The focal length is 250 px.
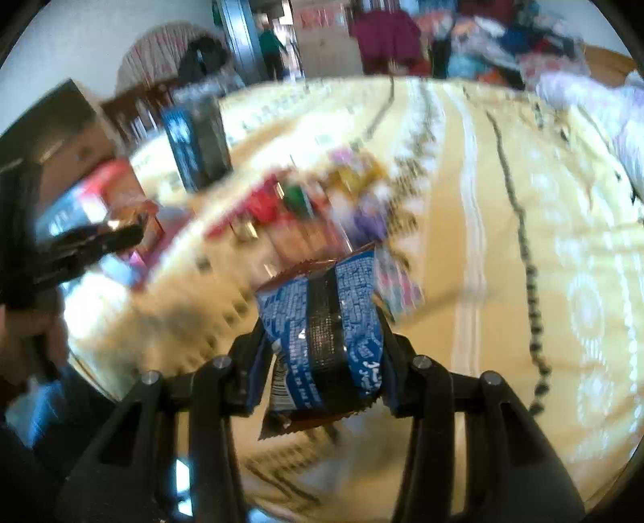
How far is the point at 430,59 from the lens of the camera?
1.041 metres

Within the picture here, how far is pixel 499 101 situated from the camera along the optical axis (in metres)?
0.568

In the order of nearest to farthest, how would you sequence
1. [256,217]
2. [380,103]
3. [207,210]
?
[256,217], [207,210], [380,103]

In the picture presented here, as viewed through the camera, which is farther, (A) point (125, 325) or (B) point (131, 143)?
(B) point (131, 143)

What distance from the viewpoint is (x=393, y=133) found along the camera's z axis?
49.8 centimetres

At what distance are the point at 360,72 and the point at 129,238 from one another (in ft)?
5.383

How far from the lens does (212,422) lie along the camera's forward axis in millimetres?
51

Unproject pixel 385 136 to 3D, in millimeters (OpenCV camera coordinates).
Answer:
(150, -263, 489)

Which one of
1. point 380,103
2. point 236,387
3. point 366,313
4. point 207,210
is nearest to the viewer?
point 236,387

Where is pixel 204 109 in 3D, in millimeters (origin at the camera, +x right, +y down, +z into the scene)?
(-207, -266, 359)

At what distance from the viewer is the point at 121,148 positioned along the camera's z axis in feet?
3.859

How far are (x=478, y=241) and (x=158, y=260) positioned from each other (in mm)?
458

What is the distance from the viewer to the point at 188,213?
1.277 feet

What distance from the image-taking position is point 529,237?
24.2 cm

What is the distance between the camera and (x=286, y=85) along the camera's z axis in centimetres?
104.2

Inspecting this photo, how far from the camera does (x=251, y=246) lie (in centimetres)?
32.2

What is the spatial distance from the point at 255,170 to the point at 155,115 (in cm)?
172.0

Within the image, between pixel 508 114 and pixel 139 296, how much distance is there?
1.008 metres

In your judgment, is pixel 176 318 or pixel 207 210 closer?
pixel 176 318

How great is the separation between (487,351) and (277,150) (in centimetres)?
52.1

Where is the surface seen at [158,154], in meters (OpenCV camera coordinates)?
(-0.558, -0.354, 0.681)

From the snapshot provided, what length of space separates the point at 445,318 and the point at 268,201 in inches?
10.71

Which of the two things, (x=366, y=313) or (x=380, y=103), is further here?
(x=380, y=103)
